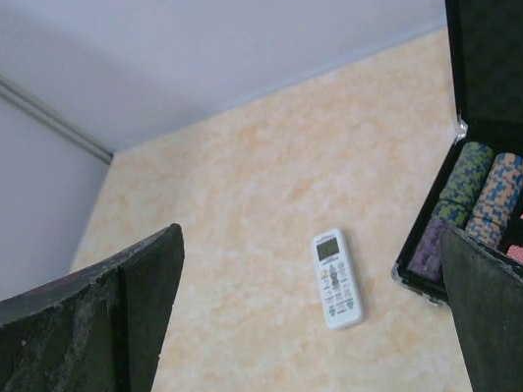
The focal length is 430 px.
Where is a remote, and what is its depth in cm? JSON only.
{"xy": [331, 256], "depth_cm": 57.1}
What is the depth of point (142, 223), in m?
0.845
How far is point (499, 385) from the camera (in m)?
0.099
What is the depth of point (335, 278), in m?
0.550
